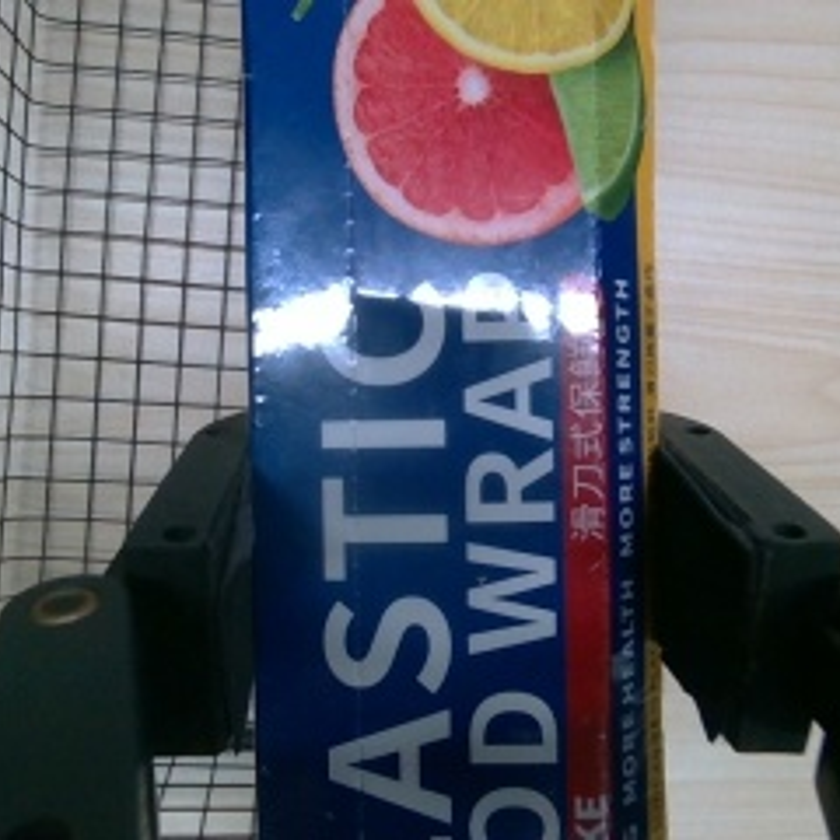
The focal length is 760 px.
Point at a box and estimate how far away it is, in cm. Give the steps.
Pixel: (446, 138)
Opposite edges: (253, 421), (649, 415)
Size in pixels = √((649 − 253)² + (421 − 415)²) = 396 px
Physical size ≈ 4.4 cm
Depth = focal length × physical size / size in pixels = 760 × 4.4 / 396 = 8.4 cm
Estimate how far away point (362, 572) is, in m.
0.084
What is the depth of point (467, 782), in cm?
8.3
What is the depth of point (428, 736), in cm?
8.3
